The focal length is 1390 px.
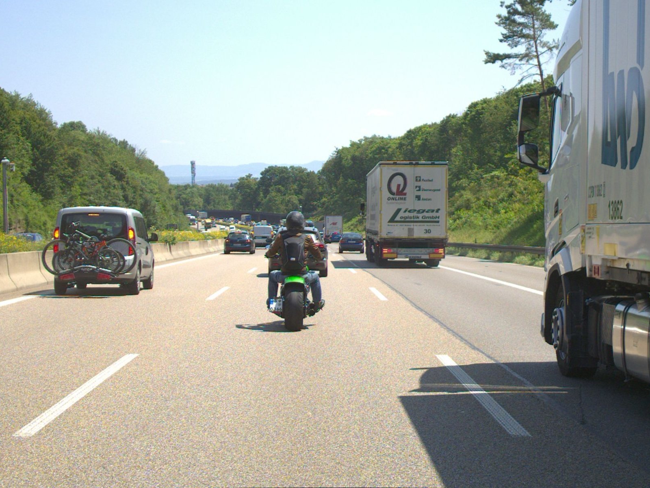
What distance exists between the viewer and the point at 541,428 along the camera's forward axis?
405 inches

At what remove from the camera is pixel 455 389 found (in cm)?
1262

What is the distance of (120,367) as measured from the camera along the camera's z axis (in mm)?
14243

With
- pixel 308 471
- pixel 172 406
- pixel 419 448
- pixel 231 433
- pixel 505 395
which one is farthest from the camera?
pixel 505 395

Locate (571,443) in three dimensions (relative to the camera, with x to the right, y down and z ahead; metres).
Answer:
(1.69, 1.36, 9.53)

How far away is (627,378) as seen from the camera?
40.2 ft

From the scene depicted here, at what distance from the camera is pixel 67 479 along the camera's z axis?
326 inches

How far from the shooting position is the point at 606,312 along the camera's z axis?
12.3 meters

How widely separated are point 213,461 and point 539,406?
145 inches

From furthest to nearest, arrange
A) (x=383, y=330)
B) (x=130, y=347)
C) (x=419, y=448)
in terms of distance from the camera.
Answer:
1. (x=383, y=330)
2. (x=130, y=347)
3. (x=419, y=448)

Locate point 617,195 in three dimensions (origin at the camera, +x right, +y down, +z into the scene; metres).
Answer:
(2.40, -0.39, 11.42)

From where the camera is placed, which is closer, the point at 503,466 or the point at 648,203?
the point at 503,466

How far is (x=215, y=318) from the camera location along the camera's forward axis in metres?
21.6

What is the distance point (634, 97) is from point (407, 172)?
133ft

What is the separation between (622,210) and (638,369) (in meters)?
1.35

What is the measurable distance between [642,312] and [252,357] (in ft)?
18.0

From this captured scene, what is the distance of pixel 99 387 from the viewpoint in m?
12.6

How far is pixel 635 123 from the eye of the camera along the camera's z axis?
10.7 m

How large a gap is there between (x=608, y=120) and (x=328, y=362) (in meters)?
4.67

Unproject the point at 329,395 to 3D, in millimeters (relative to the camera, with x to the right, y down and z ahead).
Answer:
(38, 1310, 12173)

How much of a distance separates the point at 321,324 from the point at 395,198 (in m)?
30.9

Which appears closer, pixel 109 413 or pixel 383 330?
pixel 109 413

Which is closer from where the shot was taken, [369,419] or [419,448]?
[419,448]
